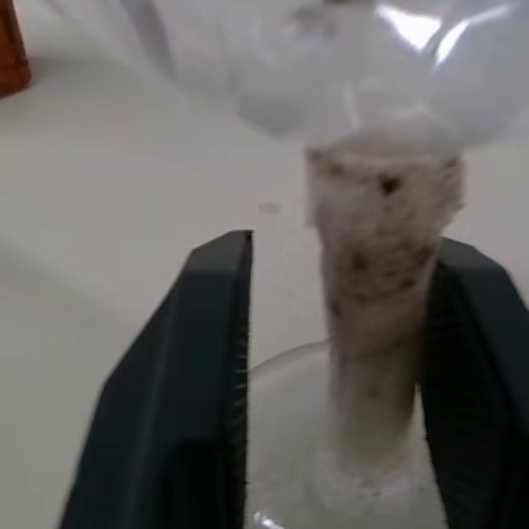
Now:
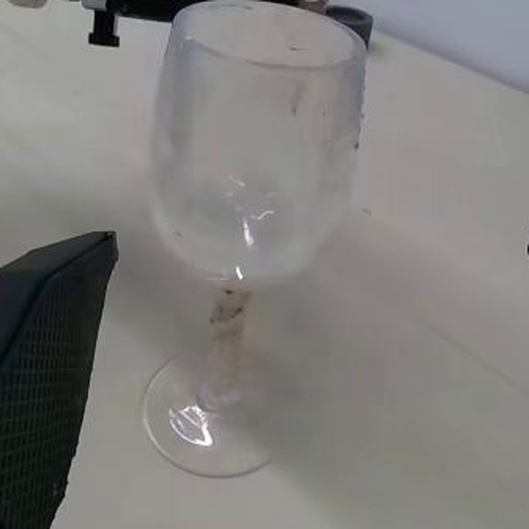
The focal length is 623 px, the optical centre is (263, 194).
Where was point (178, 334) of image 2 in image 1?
hidden
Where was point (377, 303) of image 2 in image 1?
out of view
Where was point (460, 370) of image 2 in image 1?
out of view
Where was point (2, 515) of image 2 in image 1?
on the gripper
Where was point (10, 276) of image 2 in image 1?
on the gripper
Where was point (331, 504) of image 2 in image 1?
out of view
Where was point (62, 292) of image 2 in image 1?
on the gripper
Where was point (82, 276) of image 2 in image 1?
on the gripper
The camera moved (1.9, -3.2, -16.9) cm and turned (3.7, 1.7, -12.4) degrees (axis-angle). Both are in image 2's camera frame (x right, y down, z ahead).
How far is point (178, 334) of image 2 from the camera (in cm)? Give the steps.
Same point in image 1: hidden, so can't triangulate
Depth by eye ≈ 32.0 cm
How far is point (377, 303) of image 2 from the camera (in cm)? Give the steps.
Same point in image 1: out of view, so can't triangulate
Depth by eye ≈ 35.9 cm
